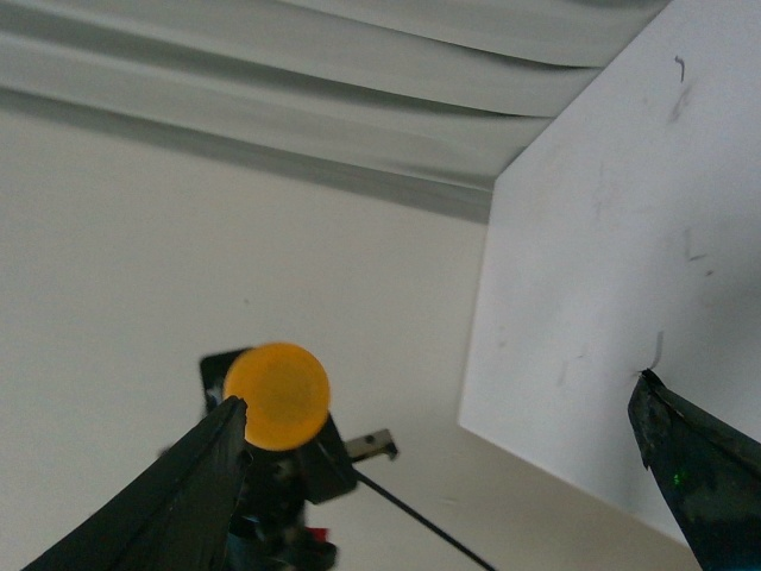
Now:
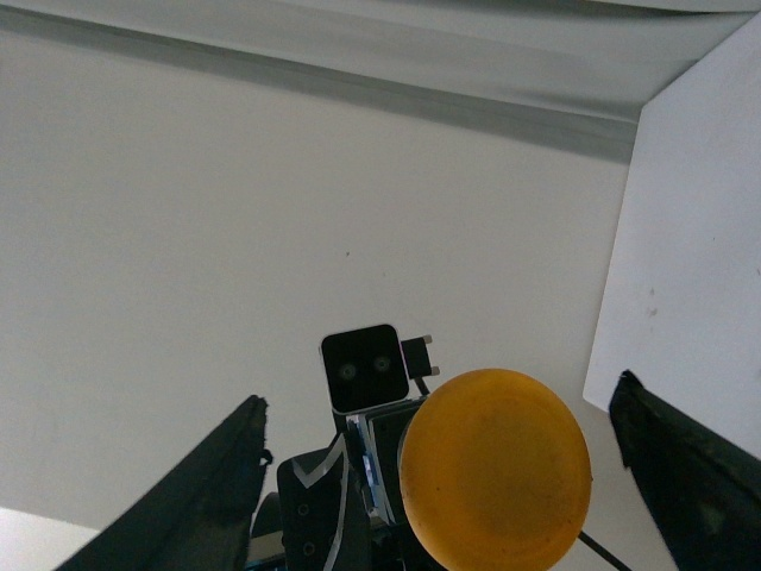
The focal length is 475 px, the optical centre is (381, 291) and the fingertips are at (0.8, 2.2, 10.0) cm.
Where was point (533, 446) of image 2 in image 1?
[295, 379]
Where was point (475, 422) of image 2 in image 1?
[264, 366]
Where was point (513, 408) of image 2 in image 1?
[285, 359]
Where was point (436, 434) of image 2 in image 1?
[243, 372]
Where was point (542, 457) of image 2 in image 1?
[300, 384]
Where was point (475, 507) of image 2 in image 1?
[262, 408]
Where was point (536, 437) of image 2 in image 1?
[297, 374]
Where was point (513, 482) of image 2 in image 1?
[283, 396]
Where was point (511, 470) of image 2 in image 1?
[282, 390]
